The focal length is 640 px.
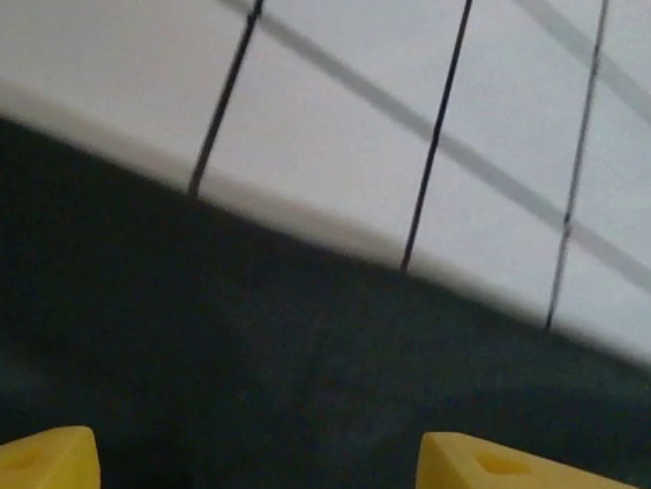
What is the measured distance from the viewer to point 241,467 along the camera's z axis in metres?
0.211

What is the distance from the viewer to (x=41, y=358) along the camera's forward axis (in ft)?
0.568

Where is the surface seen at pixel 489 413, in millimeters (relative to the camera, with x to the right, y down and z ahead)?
(70, 73, 289)

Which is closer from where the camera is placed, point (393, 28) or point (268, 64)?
point (268, 64)

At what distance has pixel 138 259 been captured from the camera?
0.642 ft

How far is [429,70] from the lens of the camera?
0.948 feet

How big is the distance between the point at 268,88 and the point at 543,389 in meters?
0.191

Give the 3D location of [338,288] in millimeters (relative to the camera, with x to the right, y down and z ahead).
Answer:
(4, 16, 244)

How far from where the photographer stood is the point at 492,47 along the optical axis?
0.317 m

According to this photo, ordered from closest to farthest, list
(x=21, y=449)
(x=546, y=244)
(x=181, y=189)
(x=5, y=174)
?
(x=21, y=449) < (x=5, y=174) < (x=181, y=189) < (x=546, y=244)

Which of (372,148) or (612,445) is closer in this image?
(372,148)

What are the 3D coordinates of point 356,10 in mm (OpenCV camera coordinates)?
(12, -96, 265)

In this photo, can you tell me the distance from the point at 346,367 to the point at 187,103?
11.2 centimetres

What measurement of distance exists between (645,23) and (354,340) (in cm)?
29.6

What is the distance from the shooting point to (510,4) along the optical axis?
1.075 feet

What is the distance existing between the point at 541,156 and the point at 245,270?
0.185 metres

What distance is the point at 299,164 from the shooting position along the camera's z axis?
24.2 centimetres

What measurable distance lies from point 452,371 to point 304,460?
8.2cm

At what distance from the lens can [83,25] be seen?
194 millimetres

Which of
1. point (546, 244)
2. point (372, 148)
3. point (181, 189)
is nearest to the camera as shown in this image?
point (181, 189)

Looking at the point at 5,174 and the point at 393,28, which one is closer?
the point at 5,174

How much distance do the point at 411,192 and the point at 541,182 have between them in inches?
3.57

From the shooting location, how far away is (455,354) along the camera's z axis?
11.03 inches
